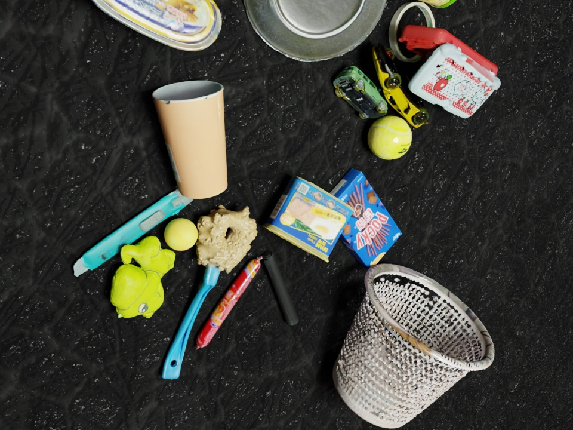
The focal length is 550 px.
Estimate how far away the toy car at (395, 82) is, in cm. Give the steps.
Edge pixels: (372, 48), (419, 127)
Real size across the view ≈ 13.4 cm
Apparent size = √((419 - 372)² + (127 - 48)²) = 92 px
Depth = focal length × real size / apparent size = 550 × 13.4 / 92 = 80.1 cm
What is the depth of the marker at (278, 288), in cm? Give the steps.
Edge pixels: (265, 252), (294, 325)
Real size across the view ≈ 11.6 cm
Apparent size = √((294 - 265)² + (325 - 252)²) = 79 px
Depth = focal length × real size / apparent size = 550 × 11.6 / 79 = 80.8 cm
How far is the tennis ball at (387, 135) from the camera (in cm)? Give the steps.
Edge pixels: (367, 138), (412, 138)
Real size across the view ≈ 6.7 cm
Apparent size = 412 - 367 = 45 px
Depth = focal length × real size / apparent size = 550 × 6.7 / 45 = 81.9 cm
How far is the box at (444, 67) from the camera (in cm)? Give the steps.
Edge pixels: (398, 39), (486, 100)
Real size across the view ≈ 15.9 cm
Apparent size = √((486 - 398)² + (100 - 39)²) = 107 px
Depth = focal length × real size / apparent size = 550 × 15.9 / 107 = 81.7 cm
